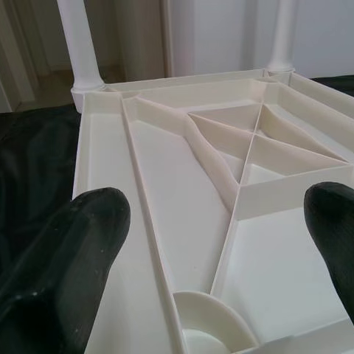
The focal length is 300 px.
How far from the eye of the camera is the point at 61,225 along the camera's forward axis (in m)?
0.069

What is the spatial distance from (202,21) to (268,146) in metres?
0.404

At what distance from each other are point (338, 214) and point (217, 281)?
0.095m

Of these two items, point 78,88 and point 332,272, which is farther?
point 78,88

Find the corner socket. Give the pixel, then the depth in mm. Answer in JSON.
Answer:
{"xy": [207, 324], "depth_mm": 140}

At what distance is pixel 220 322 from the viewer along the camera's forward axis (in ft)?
0.453

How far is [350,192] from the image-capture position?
82mm

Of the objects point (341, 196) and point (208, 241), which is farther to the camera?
point (208, 241)

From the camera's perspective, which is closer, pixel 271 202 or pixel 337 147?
pixel 271 202

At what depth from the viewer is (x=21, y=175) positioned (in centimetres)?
31.6

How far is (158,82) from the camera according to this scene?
17.67 inches

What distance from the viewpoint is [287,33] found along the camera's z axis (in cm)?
46.0

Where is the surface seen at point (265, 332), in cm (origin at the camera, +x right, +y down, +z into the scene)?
(4.3, 7.5, 14.2)

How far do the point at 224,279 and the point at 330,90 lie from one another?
335 mm

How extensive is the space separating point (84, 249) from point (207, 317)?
0.095 m

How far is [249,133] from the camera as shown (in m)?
0.292

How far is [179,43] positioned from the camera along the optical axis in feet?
2.294

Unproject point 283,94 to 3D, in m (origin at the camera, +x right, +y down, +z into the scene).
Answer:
(0.155, -0.121, 0.432)
